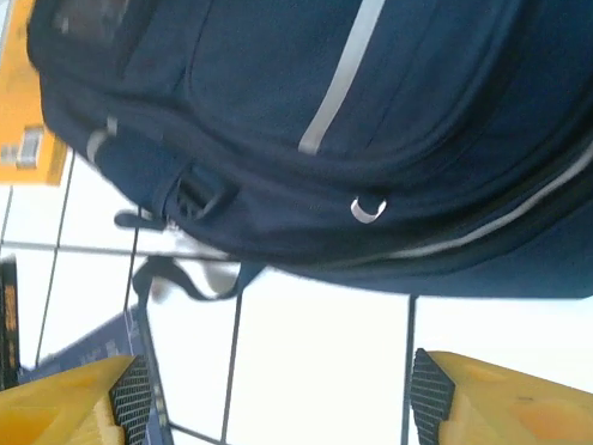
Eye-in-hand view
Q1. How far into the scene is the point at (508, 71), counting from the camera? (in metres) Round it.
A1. 0.16

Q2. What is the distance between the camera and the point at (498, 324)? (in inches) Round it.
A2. 8

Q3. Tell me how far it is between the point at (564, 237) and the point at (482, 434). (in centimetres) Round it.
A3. 10

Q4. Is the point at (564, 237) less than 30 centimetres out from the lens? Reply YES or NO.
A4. YES

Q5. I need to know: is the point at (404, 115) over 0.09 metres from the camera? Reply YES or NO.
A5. YES

